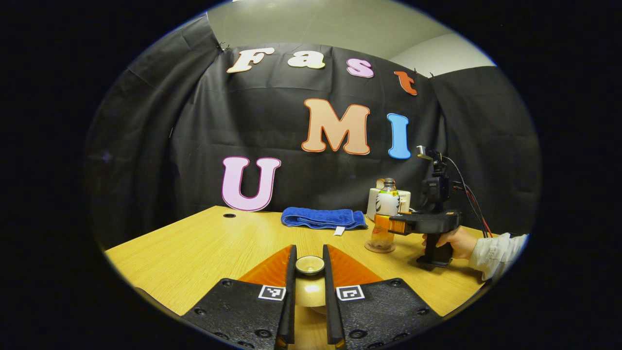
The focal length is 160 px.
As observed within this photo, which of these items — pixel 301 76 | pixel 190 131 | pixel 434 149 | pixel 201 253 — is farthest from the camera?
pixel 434 149

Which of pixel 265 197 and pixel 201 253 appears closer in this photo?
pixel 201 253

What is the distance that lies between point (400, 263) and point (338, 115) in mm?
790

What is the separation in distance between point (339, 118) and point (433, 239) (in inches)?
29.83

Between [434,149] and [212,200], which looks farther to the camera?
[434,149]

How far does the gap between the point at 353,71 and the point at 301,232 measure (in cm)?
111.3

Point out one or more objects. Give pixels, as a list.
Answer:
- lid knob [310, 265]

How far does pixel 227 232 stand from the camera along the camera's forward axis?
0.406 meters

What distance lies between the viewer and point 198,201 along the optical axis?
699 millimetres

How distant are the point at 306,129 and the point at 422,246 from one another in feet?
2.503

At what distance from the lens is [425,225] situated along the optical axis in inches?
7.69

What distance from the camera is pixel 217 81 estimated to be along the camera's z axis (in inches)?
28.31

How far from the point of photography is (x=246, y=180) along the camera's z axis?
30.64 inches

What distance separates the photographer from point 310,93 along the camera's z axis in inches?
29.61

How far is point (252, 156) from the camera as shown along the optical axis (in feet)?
2.573

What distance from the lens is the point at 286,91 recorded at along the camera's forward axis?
746 millimetres

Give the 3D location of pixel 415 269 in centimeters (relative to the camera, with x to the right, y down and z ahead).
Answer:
(24.0, 23.6, 23.4)

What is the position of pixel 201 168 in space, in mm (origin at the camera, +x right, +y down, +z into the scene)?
(-605, -57, 717)
